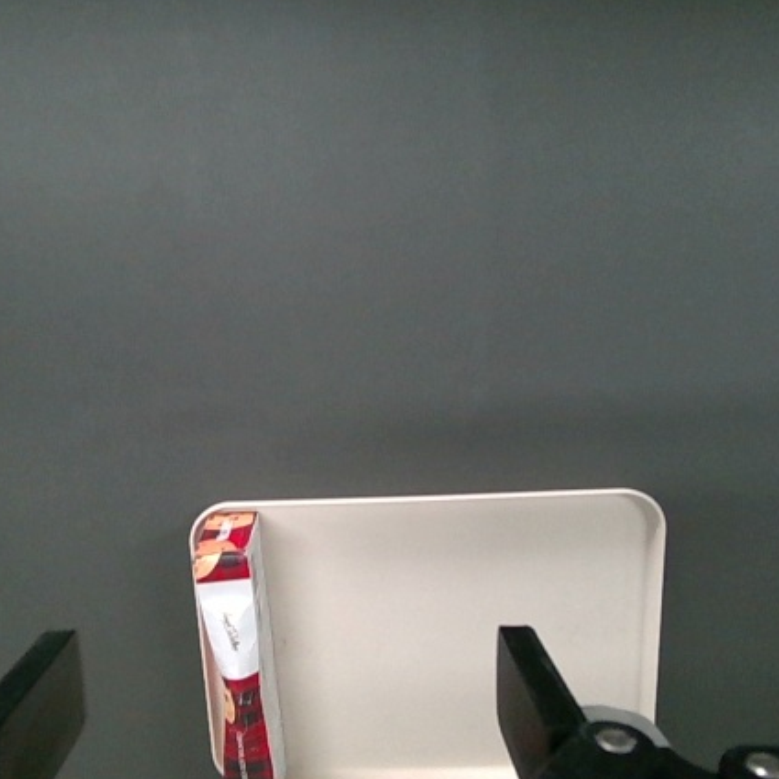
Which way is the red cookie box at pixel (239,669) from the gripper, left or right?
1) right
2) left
2
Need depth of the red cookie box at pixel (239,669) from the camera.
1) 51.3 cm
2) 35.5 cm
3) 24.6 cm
1
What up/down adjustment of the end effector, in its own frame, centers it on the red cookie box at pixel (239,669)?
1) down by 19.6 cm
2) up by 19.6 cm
1
